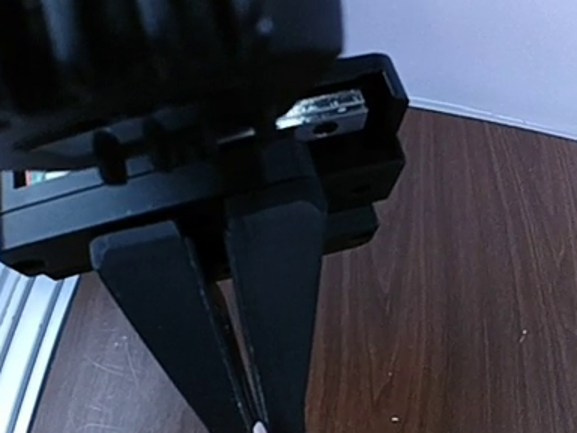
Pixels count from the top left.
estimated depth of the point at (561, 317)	43.9 centimetres.
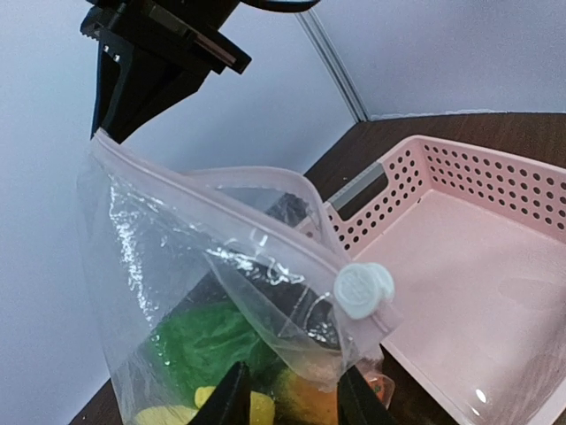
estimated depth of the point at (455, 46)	42.6 centimetres.
